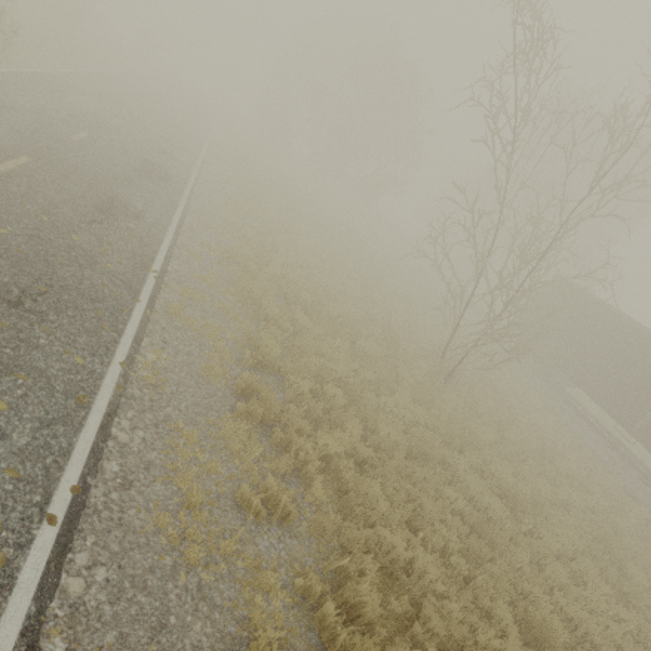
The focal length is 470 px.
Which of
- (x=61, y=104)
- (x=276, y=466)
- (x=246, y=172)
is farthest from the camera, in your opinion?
(x=246, y=172)

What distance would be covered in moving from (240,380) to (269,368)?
1.46m

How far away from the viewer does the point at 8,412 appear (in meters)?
5.19

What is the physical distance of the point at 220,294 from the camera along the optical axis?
11742 millimetres

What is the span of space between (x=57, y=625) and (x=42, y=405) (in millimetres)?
2481

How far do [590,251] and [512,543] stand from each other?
3181 centimetres

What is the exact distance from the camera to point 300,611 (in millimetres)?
5630

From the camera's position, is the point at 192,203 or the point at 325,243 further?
the point at 325,243

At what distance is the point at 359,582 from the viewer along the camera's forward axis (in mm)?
6329

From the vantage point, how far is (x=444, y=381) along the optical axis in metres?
16.3

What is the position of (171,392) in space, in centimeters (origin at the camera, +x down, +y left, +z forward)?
(106, 247, 751)

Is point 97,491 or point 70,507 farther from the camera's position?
point 97,491

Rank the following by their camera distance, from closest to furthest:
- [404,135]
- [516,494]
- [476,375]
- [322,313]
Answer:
[516,494] < [322,313] < [476,375] < [404,135]

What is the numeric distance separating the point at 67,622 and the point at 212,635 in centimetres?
141

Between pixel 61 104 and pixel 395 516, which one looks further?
pixel 61 104

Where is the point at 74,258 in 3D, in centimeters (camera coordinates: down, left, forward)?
(-124, 464, 862)

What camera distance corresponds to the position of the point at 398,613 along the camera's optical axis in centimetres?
664

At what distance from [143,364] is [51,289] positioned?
6.12 feet

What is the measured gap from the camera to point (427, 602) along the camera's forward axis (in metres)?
6.73

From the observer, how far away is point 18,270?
7302 mm

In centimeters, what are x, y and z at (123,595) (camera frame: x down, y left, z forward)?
(261, 196, 458)
